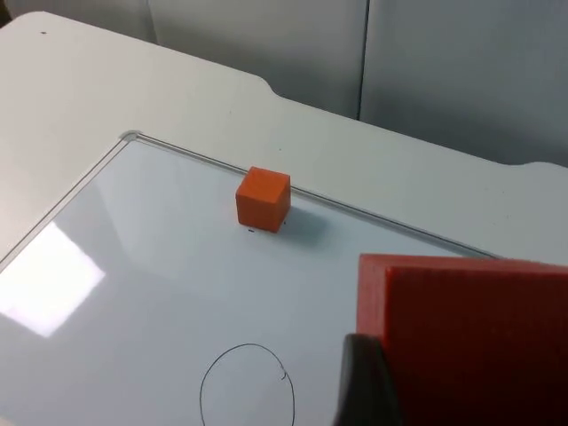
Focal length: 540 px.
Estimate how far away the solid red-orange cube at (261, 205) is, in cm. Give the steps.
Actual size ≈ 6.8 cm
Endpoints: (256, 228), (270, 171)
Size in pixels = √((270 - 256)² + (228 - 171)²) = 59 px
Distance = focal length · actual size / size in pixels = 540 · 6.8 / 59 = 62.2 cm
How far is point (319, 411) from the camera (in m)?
0.499
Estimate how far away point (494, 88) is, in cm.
69.9
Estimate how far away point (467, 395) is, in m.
0.108
